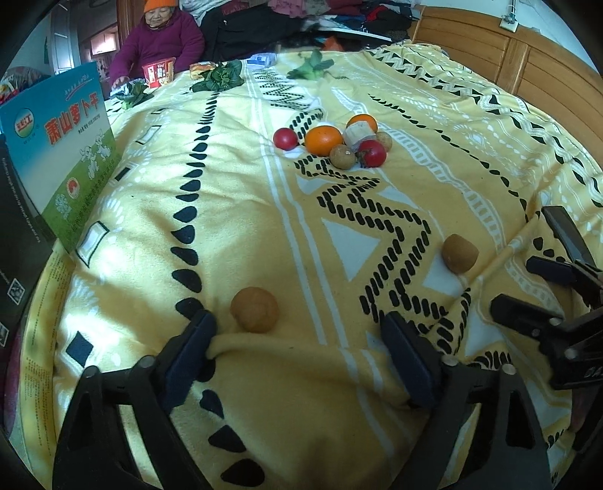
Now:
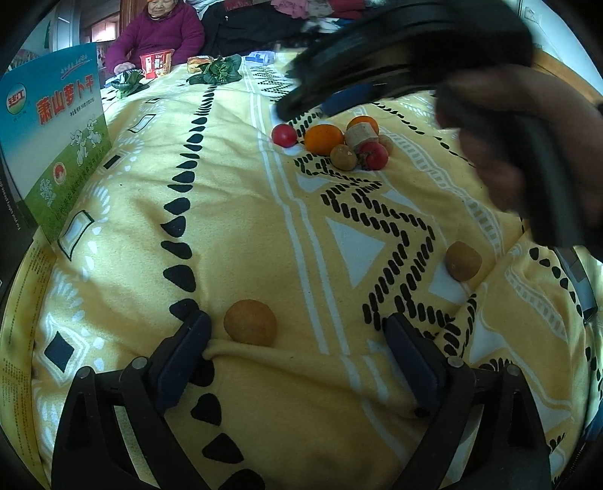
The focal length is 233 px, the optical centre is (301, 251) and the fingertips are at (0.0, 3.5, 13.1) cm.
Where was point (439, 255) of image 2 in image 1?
[435, 248]
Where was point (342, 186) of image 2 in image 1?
[339, 186]
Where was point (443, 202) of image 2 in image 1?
[441, 196]
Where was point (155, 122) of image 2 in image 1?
[161, 133]
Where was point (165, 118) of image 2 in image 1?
[170, 129]
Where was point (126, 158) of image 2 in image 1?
[136, 170]
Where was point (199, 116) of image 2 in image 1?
[203, 125]
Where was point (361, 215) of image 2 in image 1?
[357, 214]
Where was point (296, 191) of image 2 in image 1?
[295, 194]
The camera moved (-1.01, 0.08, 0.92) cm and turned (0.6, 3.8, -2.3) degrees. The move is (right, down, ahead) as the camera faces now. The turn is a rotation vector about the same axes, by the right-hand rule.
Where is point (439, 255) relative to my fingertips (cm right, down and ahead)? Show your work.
In image 1: (435, 248)
Lens distortion: too large to triangulate
Depth ≈ 13.1 cm
Right of the camera ≈ 8.9 cm
Down from the camera ≈ 0.3 cm
Offset = (right, down, depth) − fingertips = (8.9, 0.3, 13.1) − (0.0, 3.5, 13.1) = (8.9, -3.2, 0.0) cm
Between the fingers? no
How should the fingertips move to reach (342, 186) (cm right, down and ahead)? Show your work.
In image 1: (339, 186)
Lens distortion: small
With the camera's turn undone = (339, 186) rotated by (-0.6, -3.8, 2.3) degrees = (326, 190)
Shift in x = 326 − 342 = -16 px
Pixels from centre = 326 − 301 = 25 px
Depth = (focal length × move right − pixels from centre × move ahead) / shift = (233 × (-1.01) − 25 × 0.92) / (-16) = (-235.33 − 23) / (-16) = -258.33 / (-16) = 16.1 cm
Right of the camera ≈ 3.0 cm
Down from the camera ≈ -4.7 cm
Offset = (right, down, depth) − fingertips = (3.0, -4.7, 16.1) − (0.0, 3.5, 13.1) = (3.0, -8.2, 3.0) cm
Between the fingers? no
